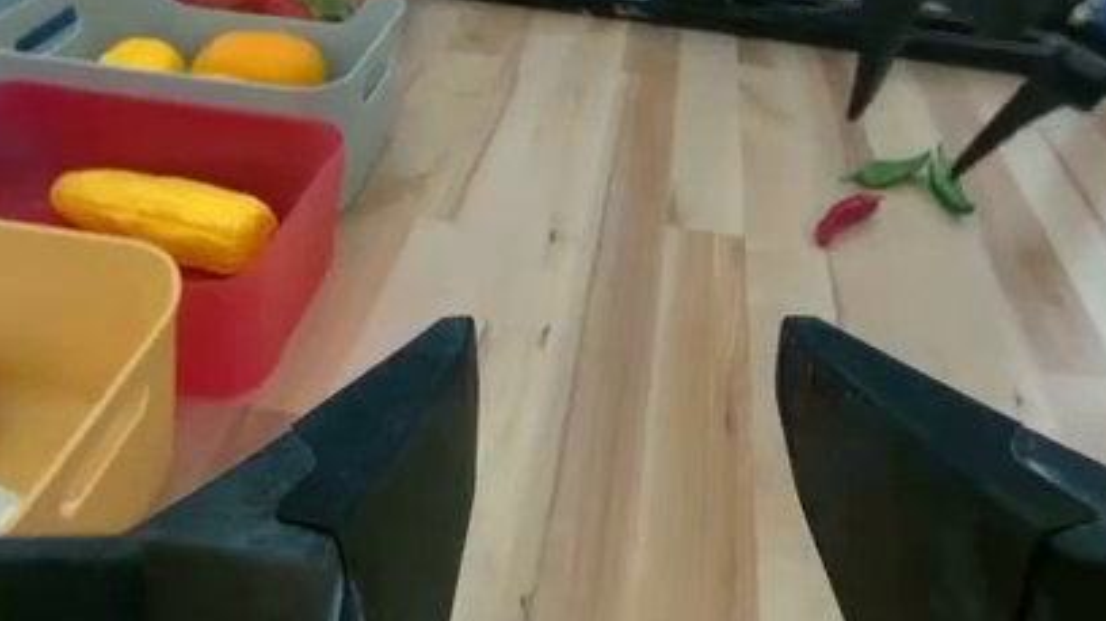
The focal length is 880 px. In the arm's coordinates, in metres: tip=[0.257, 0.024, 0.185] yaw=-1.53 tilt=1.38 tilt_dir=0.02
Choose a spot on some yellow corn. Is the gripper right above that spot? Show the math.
Yellow corn: pixel (161, 215)
Going straight down, the gripper lands: below the picture
Gap right in the picture ≈ -0.173 m
Gap up in the picture ≈ 0.256 m
Picture right, in the arm's axes = (cos(yaw), sin(yaw)) = (cos(-1.53), sin(-1.53)) = (0.041, -0.999)
Picture up, in the arm's axes = (-sin(yaw), cos(yaw)) = (0.999, 0.041)
Move = gap right * picture right + gap up * picture up = -0.173 * (0.041, -0.999) + 0.256 * (0.999, 0.041) = (0.249, 0.183) m
Goal = tip + move = (0.257, 0.024) + (0.249, 0.183) = (0.506, 0.207) m
Distance to move = sqrt(0.249^2 + 0.183^2) = 0.309 m
Lined up (within 0.02 m)? 0.309 >= 0.02, so no
